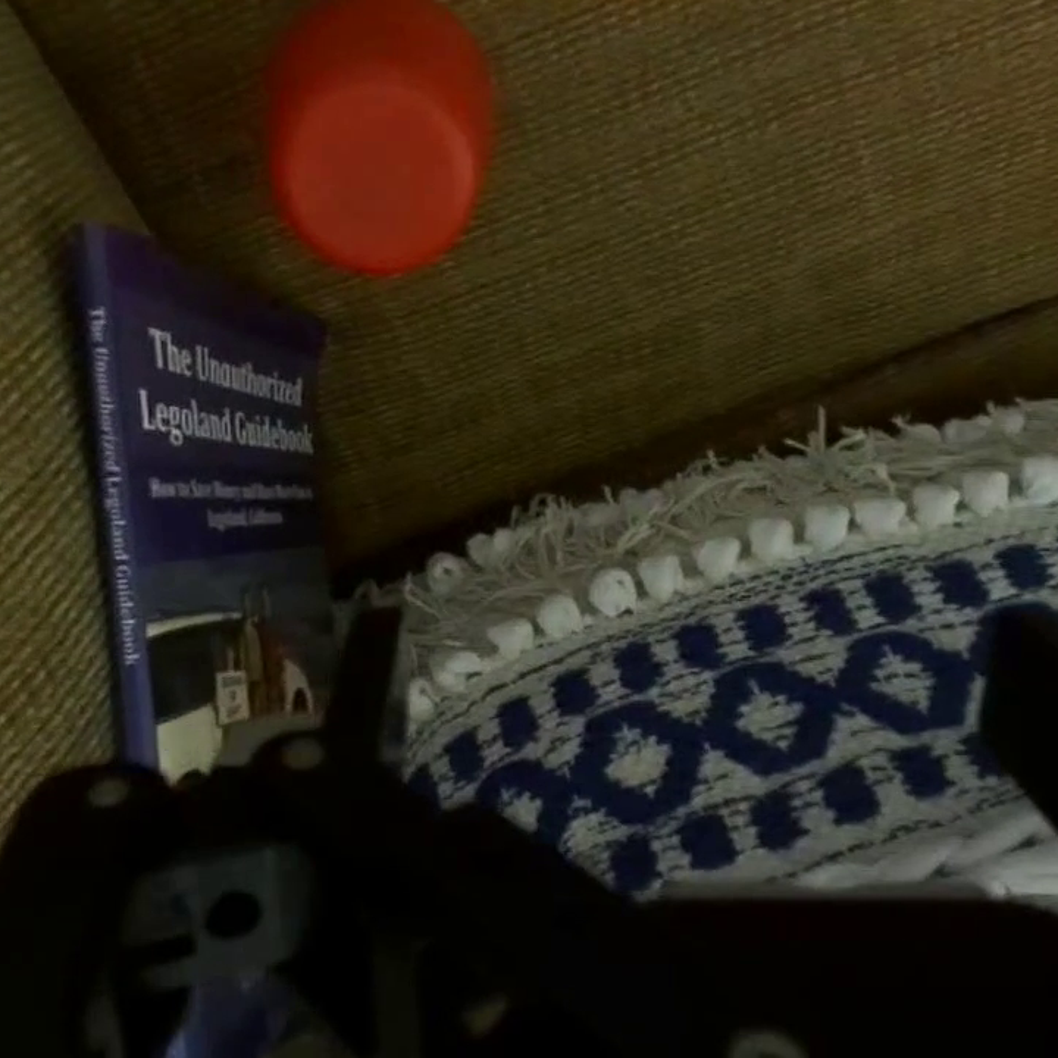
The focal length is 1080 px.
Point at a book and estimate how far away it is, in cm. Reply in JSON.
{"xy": [203, 354], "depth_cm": 31.2}
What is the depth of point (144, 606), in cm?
26.3
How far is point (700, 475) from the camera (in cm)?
41.7
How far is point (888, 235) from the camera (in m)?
0.404
